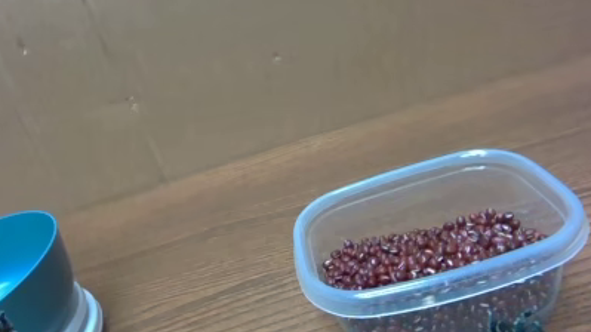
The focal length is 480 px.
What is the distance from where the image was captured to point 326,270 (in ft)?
1.078

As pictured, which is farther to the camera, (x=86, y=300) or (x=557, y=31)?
(x=557, y=31)

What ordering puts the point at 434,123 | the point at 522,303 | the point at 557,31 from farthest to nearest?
1. the point at 557,31
2. the point at 434,123
3. the point at 522,303

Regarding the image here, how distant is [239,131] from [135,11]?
0.634 ft

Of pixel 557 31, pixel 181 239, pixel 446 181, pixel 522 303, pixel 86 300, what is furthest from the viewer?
pixel 557 31

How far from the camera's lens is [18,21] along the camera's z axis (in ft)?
1.791

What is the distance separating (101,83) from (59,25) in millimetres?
82

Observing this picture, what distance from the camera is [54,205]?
0.644 m

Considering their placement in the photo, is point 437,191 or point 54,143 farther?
point 54,143

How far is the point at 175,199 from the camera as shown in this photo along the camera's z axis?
0.590m

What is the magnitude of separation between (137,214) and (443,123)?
1.245 ft

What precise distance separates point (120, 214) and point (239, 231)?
0.202 meters

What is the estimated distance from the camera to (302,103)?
0.615 m

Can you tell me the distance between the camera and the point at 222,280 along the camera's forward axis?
41.9cm

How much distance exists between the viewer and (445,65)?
0.611m

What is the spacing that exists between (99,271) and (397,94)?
1.348 ft

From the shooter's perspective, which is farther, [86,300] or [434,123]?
[434,123]

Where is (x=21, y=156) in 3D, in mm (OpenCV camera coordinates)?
(-368, -13, 612)

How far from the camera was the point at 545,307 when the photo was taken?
287 millimetres

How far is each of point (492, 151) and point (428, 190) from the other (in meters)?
0.050

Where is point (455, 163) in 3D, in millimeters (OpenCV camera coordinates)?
(112, -2, 351)

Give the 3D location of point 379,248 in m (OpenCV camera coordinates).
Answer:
(0.057, 0.056, 0.338)

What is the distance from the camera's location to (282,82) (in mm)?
602
